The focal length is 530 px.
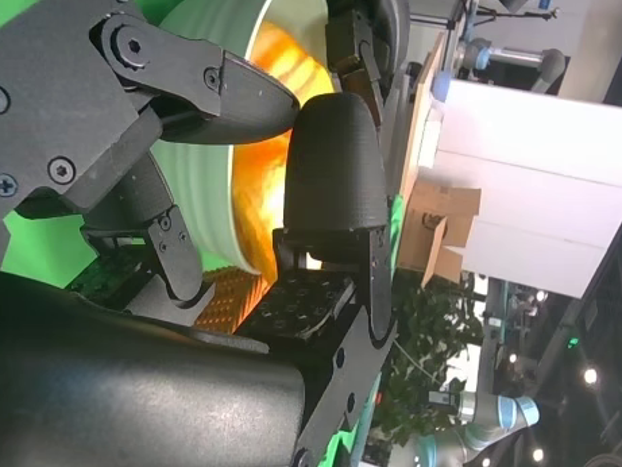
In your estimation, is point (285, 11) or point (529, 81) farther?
point (529, 81)

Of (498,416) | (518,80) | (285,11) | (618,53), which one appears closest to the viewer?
(285,11)

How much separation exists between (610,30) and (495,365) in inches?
134.45

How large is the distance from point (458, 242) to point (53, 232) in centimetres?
243.0

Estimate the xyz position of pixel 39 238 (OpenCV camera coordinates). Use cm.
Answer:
(-14.5, 0.3, 27.9)

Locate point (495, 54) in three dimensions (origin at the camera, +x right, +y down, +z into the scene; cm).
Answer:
(96.0, -92.9, 274.8)

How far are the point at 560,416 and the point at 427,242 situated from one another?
12.232 feet

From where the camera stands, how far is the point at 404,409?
4076mm

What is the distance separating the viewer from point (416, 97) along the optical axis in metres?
2.043

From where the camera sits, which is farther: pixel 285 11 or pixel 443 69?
pixel 443 69

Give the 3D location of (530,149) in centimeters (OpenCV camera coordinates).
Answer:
(101.2, -38.8, 242.4)

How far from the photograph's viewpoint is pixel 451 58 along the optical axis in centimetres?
245.1

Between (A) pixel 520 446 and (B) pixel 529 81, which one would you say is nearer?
(B) pixel 529 81

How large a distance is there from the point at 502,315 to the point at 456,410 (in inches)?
169.17

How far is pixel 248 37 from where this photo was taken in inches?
10.08

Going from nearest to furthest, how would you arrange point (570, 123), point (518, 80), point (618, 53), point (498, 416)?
point (498, 416) < point (570, 123) < point (518, 80) < point (618, 53)

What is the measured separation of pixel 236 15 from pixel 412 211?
7.438 ft

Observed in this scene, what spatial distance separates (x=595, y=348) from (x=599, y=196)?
3250 mm

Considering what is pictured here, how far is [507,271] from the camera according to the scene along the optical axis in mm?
2842

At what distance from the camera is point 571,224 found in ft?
8.483

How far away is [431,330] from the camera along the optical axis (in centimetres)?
443.8

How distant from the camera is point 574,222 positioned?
8.444 ft

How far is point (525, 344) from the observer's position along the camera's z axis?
17.226ft
